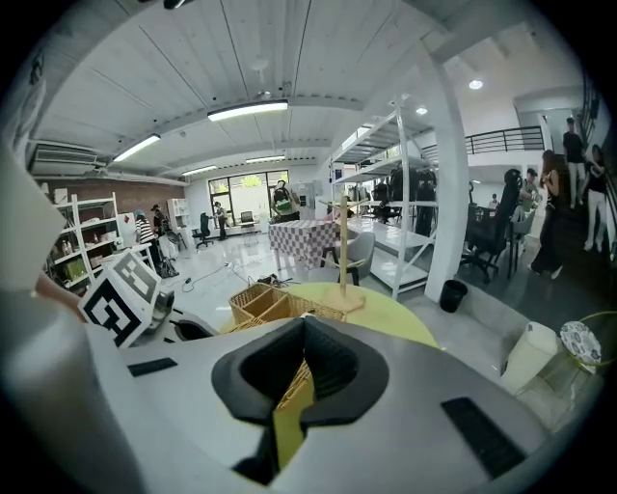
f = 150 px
1. From this vantage point, how far off is the surface at <248, 221>? Give it in m.
4.96
2. Tell me if the surface at <402, 227> is beyond 3 m from the camera. Answer yes or no.
No
3. What distance is the surface at <379, 171> from the camera at? Give it in m.
1.60
